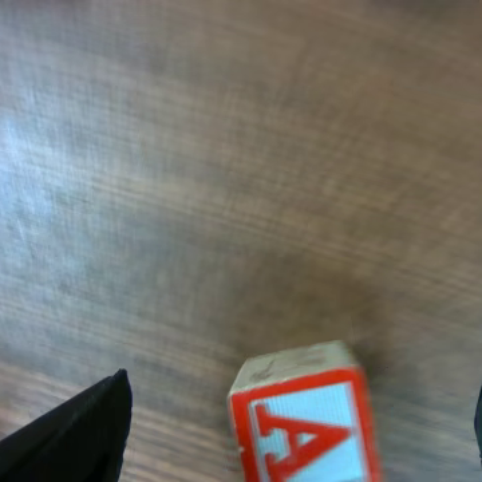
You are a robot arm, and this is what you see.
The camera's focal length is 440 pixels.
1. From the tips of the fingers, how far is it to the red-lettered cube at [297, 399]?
0.2 cm
